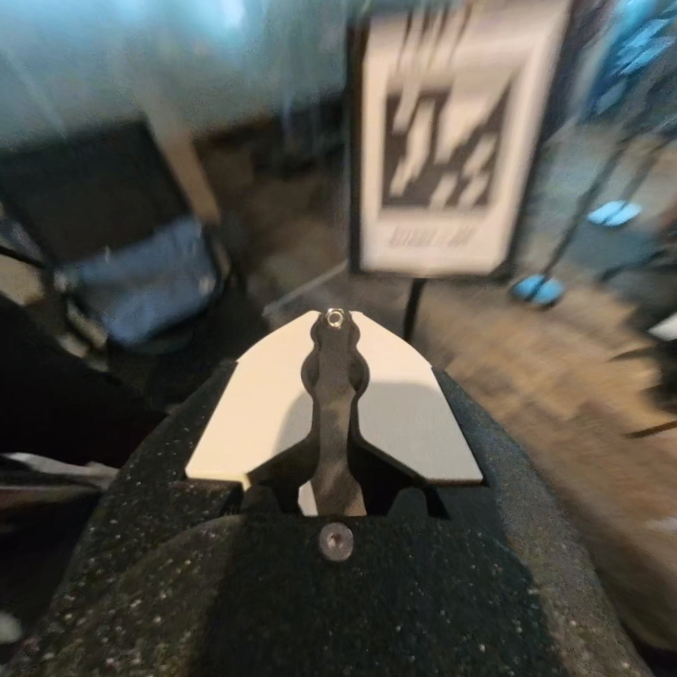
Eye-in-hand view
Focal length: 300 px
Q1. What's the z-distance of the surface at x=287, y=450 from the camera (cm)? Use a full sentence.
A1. In camera coordinates, the surface at x=287, y=450 has a depth of 6.7cm.

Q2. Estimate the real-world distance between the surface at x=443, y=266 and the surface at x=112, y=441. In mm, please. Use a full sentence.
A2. The straight-line distance between the surface at x=443, y=266 and the surface at x=112, y=441 is 466mm.

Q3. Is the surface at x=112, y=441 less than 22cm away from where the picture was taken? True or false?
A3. false

